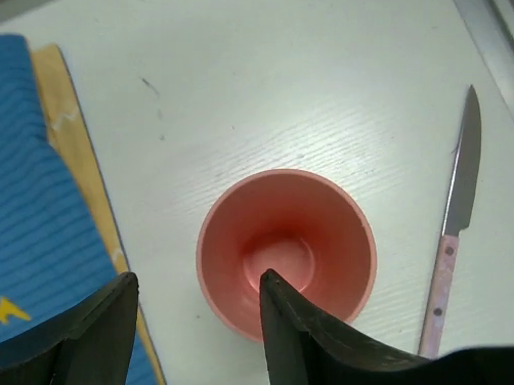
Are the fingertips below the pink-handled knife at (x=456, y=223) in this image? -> yes
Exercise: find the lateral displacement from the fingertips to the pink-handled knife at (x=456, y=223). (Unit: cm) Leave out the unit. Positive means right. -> 19.2
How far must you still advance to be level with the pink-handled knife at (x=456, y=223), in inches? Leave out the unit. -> 4.6
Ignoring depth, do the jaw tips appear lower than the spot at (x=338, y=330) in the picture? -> no
